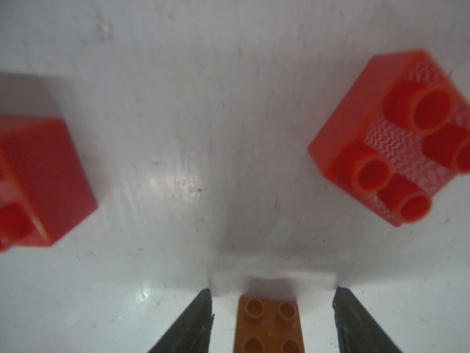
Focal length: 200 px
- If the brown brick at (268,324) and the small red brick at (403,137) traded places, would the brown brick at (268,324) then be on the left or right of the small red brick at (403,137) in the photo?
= right
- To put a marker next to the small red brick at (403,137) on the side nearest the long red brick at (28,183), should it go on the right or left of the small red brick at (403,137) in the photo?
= left
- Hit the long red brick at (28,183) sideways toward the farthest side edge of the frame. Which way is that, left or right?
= right
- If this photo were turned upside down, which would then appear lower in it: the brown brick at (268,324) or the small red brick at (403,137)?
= the small red brick
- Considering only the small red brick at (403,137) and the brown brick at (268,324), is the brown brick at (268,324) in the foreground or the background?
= the background
